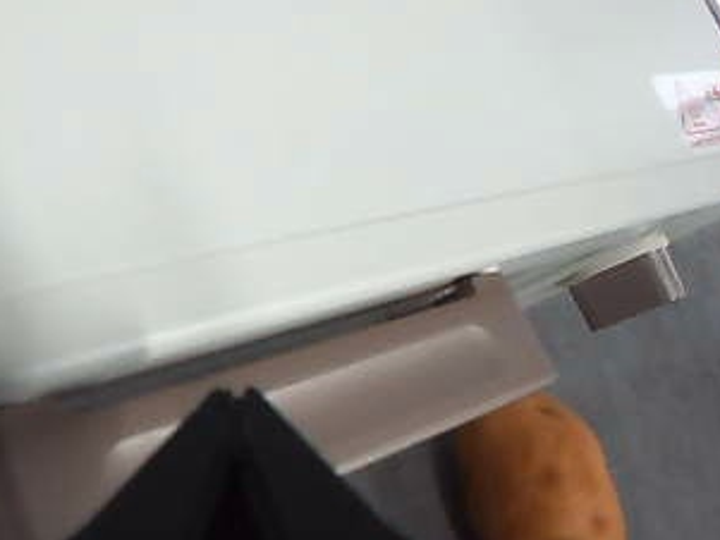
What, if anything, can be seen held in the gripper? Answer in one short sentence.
Nothing can be seen held in the gripper.
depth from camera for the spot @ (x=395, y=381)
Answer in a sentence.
The camera sees the spot @ (x=395, y=381) at a depth of 20.5 cm.
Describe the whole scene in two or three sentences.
A large, smooth white surface fills the upper part of the view, with a pinkish-brown panel that looks like a drawer front or handle along its lower edge. A potato lies on a grey surface at the lower right, partly hidden by the panel. The dark tips of the gripper reach in from the bottom.
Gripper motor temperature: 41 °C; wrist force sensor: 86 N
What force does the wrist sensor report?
86 N
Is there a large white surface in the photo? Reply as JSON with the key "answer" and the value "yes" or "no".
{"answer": "yes"}
